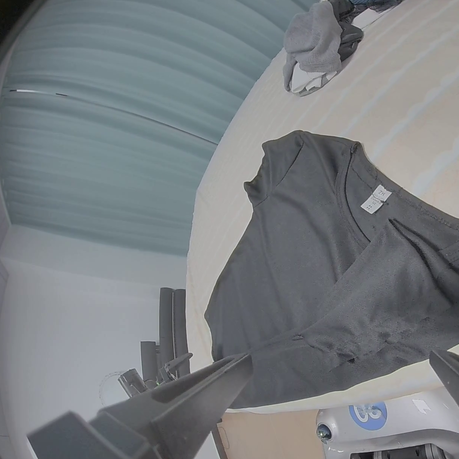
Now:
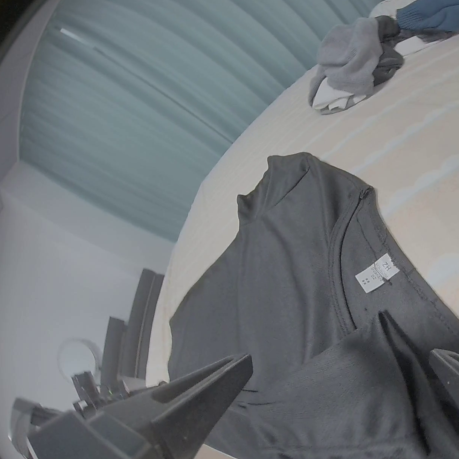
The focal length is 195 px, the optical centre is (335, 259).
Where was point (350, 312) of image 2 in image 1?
[363, 233]
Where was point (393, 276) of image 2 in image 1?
[388, 198]
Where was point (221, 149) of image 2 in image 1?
[208, 153]
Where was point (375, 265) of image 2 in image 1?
[373, 195]
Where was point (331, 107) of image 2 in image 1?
[308, 88]
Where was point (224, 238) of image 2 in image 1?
[241, 223]
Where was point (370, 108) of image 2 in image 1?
[343, 81]
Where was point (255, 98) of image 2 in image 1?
[230, 96]
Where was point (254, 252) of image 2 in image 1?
[273, 221]
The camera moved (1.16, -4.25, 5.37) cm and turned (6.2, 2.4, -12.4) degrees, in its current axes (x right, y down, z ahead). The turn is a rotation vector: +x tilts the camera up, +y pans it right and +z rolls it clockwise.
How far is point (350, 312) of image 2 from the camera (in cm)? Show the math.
In image 1: (363, 233)
Lens distortion: small
Without the rotation = (363, 233) rotated by (-6.2, -2.4, 12.4) degrees = (357, 260)
Parallax in y = 260 - 312 = -52 px
Pixels from centre = 260 - 259 = 1 px
Depth = (focal length × move down - pixels from centre × move ahead) / parallax = (195 × (-4.25) - 1 × 5.37) / (-52) = (-828.75 - 5.37) / (-52) = -834.12 / (-52) = 16.0 cm
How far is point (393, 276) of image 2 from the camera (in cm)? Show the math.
In image 1: (388, 198)
Lens distortion: small
Without the rotation = (388, 198) rotated by (-6.2, -2.4, 12.4) degrees = (387, 232)
Parallax in y = 232 - 276 = -44 px
Pixels from centre = 232 - 259 = -27 px
Depth = (focal length × move down - pixels from centre × move ahead) / parallax = (195 × (-4.25) - (-27) × 5.37) / (-44) = (-828.75 - (-144.99)) / (-44) = -683.76 / (-44) = 15.5 cm
